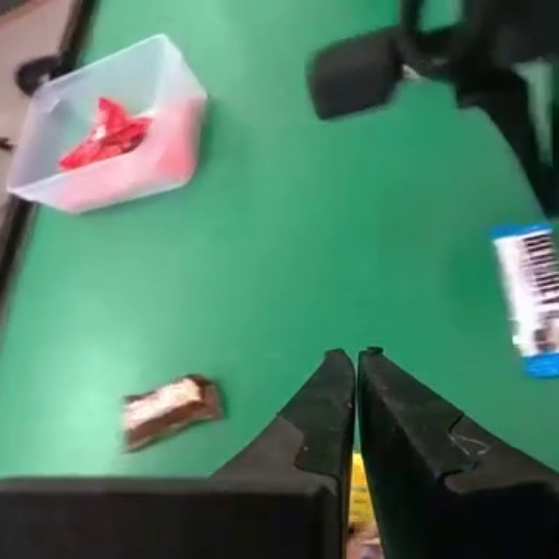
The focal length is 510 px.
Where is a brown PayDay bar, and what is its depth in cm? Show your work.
Location: (182, 402)
Edges: (160, 387), (175, 428)
Size in the image = √((175 - 160)² + (428 - 387)²) = 44 px
Real size ≈ 3.1 cm
Depth = focal length × real size / size in the image = 510 × 3.1 / 44 = 35.9 cm
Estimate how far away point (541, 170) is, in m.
0.222
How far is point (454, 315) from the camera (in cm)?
29.9
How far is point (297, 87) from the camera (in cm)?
42.6
